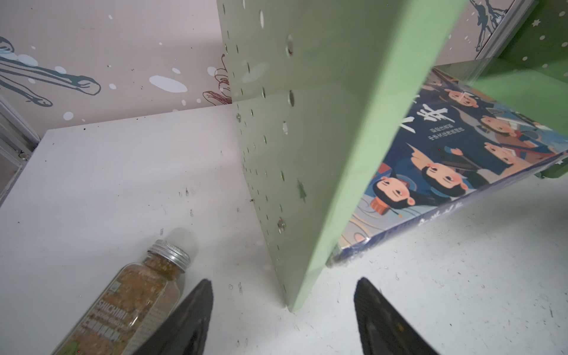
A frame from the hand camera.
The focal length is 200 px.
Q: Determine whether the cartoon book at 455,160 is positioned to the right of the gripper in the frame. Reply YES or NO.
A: YES.
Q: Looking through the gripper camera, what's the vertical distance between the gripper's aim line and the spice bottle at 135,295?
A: 7.5cm down.
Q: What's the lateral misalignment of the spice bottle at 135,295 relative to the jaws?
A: 12.4cm to the left.
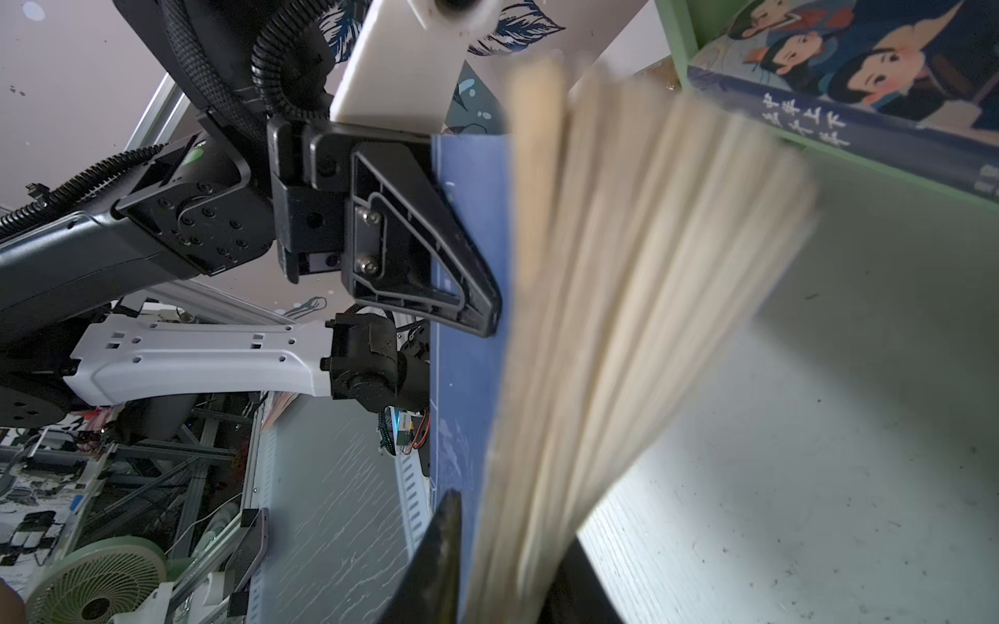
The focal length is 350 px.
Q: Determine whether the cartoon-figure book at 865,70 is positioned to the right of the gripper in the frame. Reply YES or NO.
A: YES.
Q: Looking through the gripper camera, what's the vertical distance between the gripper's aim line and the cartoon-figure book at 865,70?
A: 10.4cm up.
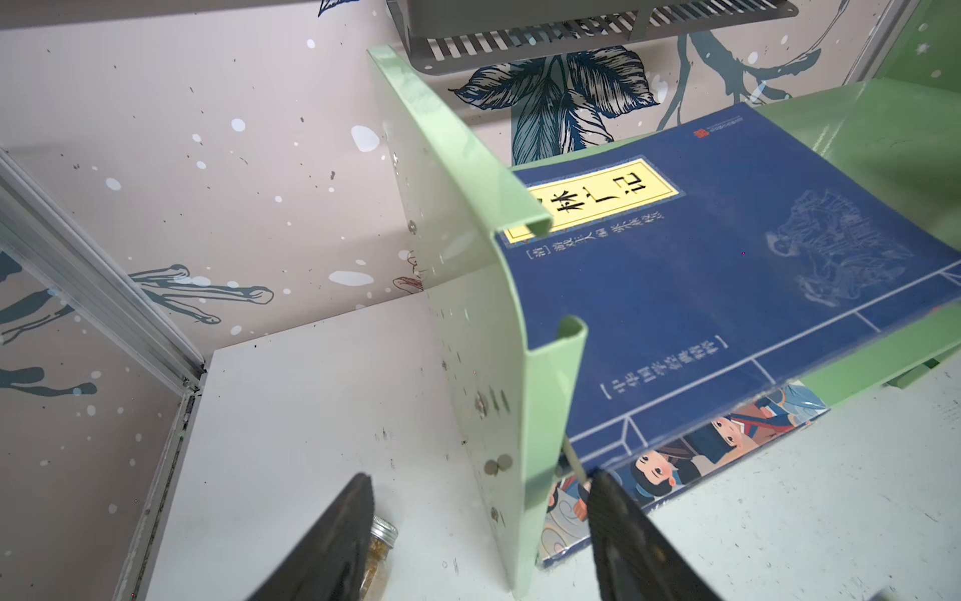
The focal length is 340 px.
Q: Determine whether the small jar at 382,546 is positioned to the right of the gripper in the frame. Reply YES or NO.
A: NO.
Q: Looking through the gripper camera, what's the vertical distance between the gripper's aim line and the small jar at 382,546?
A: 23.7cm down.
